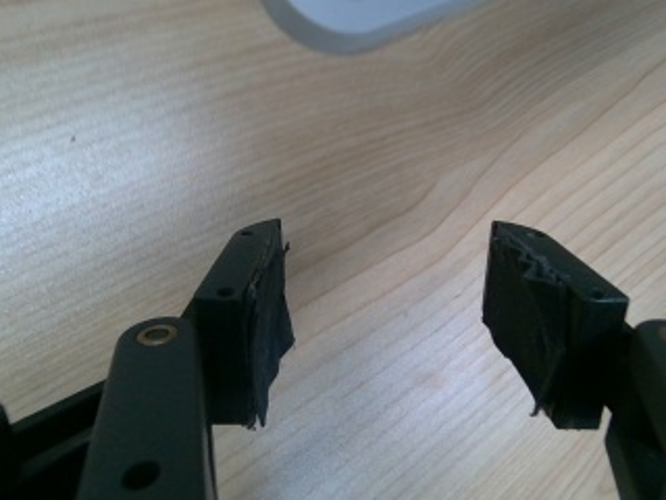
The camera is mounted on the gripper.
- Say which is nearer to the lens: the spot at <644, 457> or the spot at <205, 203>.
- the spot at <644, 457>
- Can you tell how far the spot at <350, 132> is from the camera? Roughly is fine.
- 13 centimetres
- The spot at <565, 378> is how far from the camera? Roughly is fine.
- 7 centimetres
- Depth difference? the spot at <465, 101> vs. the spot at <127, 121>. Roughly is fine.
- 4 centimetres
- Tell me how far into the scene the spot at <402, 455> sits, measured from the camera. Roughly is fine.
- 14 centimetres
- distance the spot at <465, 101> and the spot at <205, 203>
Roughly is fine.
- 9 centimetres
